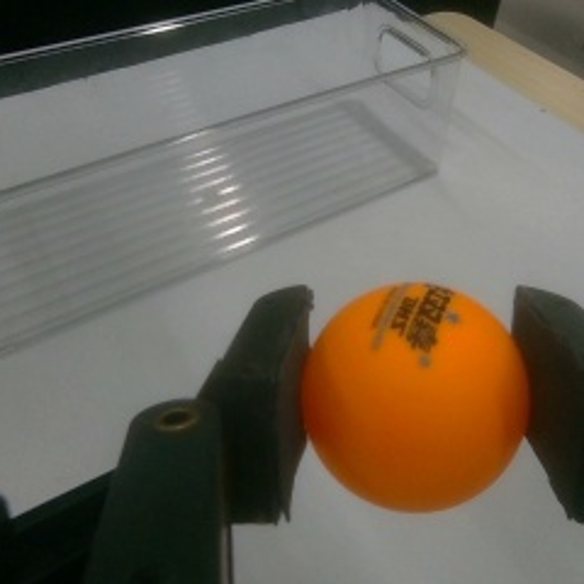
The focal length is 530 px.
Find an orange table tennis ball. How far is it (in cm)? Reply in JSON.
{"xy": [412, 385], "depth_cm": 6.9}
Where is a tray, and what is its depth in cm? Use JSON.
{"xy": [83, 166], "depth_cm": 18.4}
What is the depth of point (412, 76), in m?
0.244
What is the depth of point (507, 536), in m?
0.184
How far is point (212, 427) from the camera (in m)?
0.066
